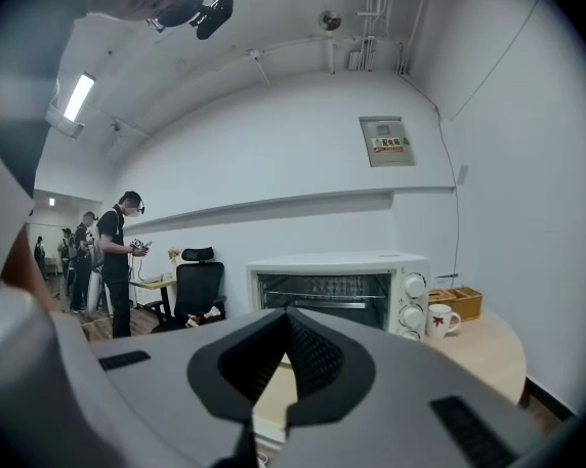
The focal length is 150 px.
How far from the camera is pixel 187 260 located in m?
1.485

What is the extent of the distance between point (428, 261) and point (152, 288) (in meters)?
1.899

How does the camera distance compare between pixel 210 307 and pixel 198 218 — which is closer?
pixel 210 307

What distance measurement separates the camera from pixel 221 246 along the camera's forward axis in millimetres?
1621

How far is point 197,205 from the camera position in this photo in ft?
5.135

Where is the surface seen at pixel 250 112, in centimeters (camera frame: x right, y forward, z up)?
(-48.1, 147.6, 142.1)

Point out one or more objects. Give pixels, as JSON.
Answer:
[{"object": "white ceramic mug", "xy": [436, 321]}]

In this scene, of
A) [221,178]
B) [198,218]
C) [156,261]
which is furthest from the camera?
[156,261]

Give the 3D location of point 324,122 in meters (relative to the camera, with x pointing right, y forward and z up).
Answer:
(0.317, 1.313, 1.097)

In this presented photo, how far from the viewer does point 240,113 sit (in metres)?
1.504

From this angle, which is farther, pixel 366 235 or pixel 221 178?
pixel 221 178

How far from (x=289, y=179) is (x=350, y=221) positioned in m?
0.680

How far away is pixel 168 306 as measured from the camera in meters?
1.359

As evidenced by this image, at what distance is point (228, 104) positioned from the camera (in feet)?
5.086

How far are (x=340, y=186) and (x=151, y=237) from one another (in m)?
2.748

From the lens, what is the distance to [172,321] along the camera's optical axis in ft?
3.740

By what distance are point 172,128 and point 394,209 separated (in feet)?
10.548

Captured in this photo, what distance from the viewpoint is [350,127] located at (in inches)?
49.72
